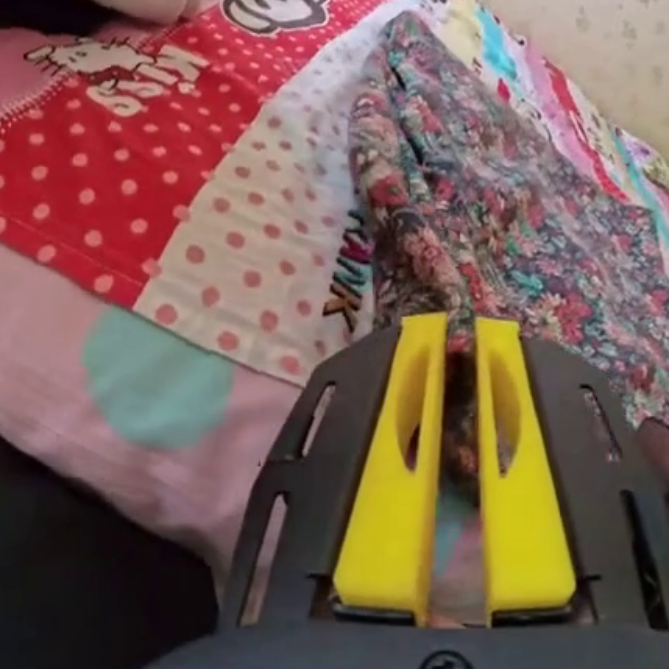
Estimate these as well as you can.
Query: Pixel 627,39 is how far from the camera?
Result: 103.3cm
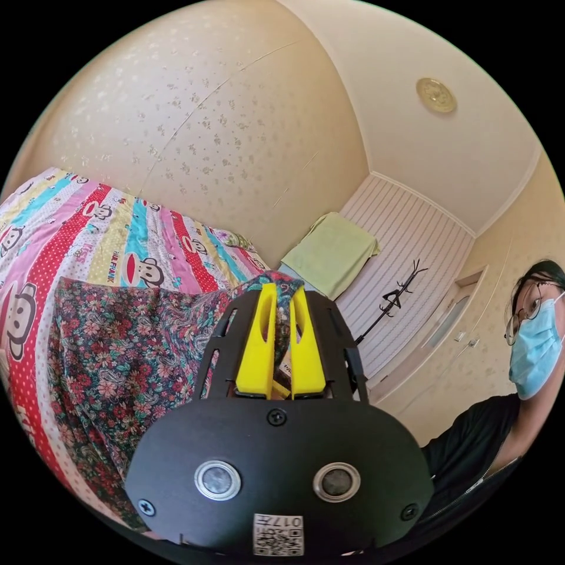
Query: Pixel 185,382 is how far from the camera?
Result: 26.1cm
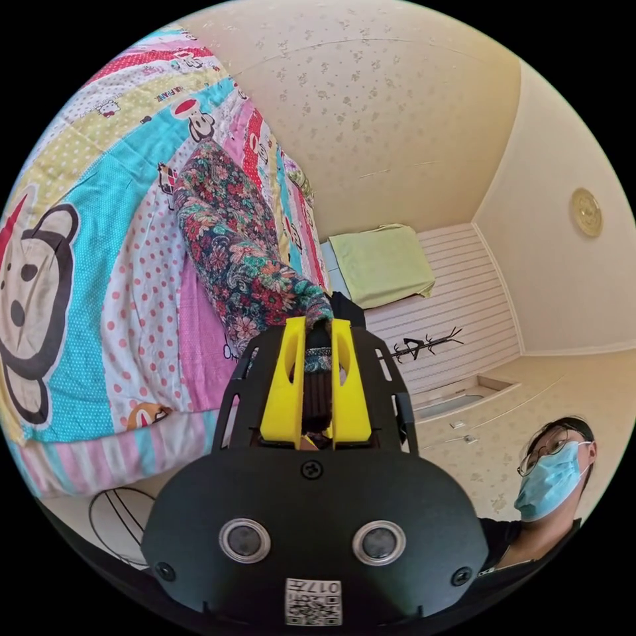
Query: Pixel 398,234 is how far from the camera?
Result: 182.7cm
